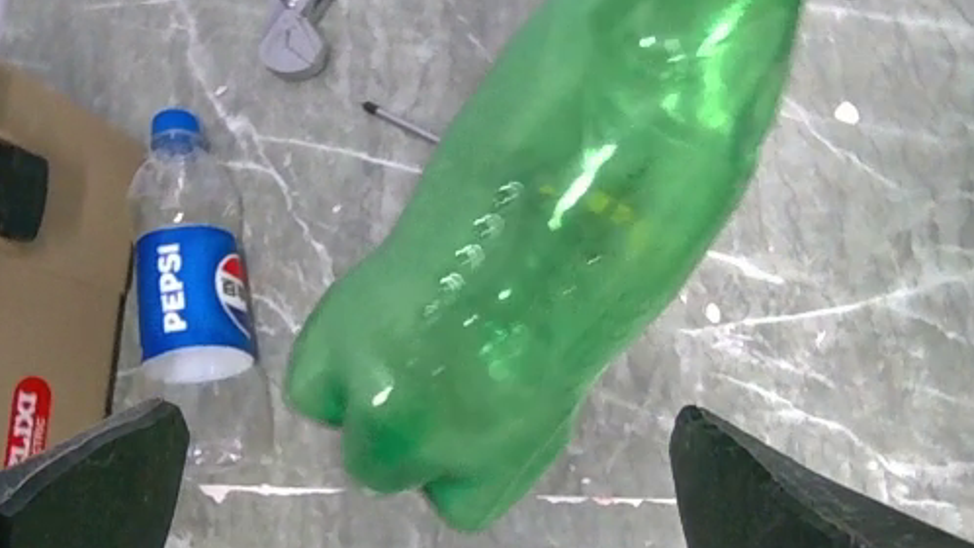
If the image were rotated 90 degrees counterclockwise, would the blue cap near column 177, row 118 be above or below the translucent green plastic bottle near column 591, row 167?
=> Below
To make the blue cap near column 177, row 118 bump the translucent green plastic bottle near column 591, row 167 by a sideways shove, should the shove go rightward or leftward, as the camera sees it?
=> Rightward
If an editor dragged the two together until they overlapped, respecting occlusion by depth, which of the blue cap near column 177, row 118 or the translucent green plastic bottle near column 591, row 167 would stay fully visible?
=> The translucent green plastic bottle
